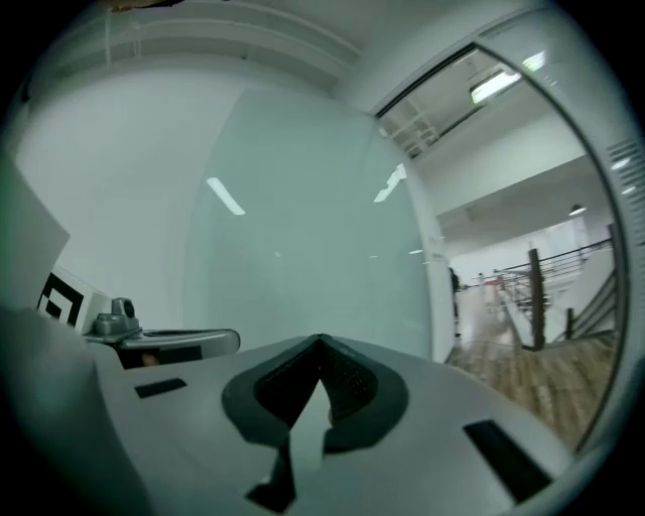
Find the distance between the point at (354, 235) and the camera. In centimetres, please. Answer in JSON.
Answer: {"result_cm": 65.6}
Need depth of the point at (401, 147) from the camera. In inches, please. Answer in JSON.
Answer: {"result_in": 76.3}
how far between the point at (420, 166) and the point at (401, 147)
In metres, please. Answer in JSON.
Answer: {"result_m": 0.504}
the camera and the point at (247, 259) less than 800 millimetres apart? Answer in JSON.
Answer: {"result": true}
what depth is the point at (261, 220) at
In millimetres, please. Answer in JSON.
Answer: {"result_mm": 469}
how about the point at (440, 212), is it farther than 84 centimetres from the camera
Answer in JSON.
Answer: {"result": true}
